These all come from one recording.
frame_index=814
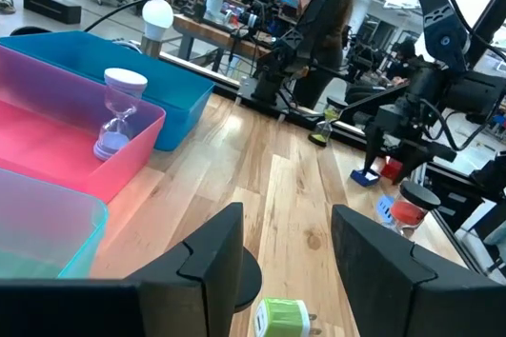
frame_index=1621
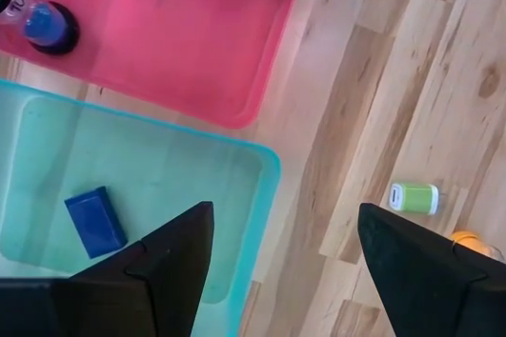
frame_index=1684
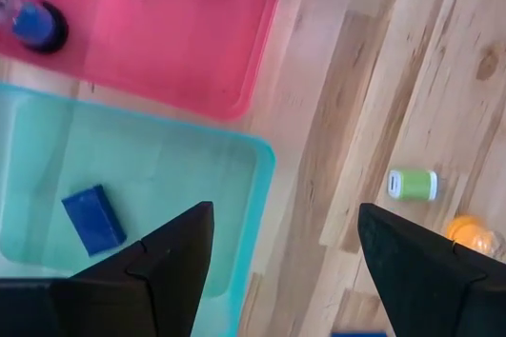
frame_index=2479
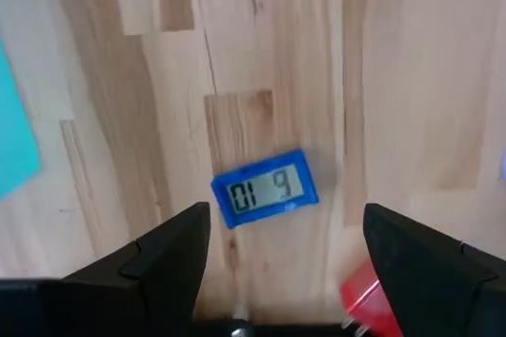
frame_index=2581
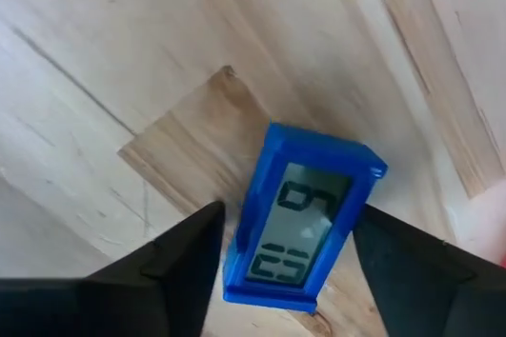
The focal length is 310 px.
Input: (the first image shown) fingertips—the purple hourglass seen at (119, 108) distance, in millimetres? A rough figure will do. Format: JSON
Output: {"result_mm": 304}
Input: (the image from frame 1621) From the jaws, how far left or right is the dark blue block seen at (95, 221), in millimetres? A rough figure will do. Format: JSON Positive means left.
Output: {"left_mm": 164}
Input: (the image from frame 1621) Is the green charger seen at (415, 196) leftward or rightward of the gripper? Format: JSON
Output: {"result": "right"}
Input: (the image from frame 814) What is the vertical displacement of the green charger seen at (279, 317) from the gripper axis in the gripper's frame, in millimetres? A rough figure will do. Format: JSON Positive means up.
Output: {"up_mm": -134}
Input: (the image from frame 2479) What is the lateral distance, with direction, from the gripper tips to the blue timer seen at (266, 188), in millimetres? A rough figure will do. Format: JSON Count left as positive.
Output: {"left_mm": 5}
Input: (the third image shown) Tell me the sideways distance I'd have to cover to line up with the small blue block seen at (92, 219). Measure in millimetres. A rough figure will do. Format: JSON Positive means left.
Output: {"left_mm": 167}
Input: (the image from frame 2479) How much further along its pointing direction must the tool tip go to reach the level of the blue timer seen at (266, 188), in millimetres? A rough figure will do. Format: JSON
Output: {"result_mm": 90}
